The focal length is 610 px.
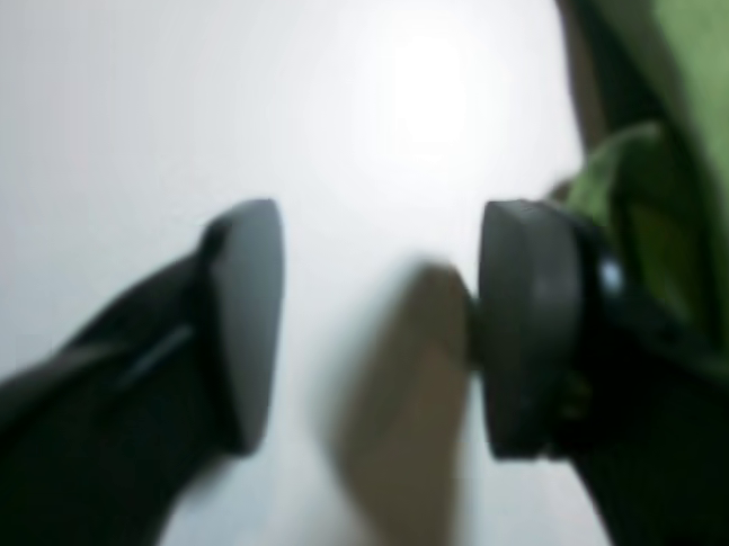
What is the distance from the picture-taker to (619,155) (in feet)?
0.417

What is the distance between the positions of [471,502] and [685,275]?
0.216 feet

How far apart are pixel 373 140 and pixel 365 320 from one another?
35 mm

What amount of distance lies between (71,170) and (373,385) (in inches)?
2.54

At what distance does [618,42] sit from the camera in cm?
13.3

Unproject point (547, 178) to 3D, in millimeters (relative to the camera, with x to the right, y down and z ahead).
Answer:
(38, -20, 126)

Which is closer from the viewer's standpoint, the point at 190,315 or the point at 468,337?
the point at 190,315

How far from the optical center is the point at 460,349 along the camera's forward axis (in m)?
0.118

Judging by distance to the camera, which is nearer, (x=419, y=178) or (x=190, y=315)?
(x=190, y=315)

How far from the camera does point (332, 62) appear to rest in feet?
0.391

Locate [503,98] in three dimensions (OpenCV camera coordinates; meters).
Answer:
(0.029, -0.036, 0.127)

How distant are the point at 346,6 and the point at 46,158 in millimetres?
62

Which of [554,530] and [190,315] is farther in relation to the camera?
[554,530]

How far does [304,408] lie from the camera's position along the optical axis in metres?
0.112

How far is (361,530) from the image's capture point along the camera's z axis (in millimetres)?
111

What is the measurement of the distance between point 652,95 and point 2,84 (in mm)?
127

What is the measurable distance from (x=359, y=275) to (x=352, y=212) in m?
0.012

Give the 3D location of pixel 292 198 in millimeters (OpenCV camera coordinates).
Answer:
(-13, -14, 115)

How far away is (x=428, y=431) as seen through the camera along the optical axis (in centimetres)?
11.5

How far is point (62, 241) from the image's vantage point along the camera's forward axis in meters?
0.103

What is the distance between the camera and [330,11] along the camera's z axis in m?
0.120
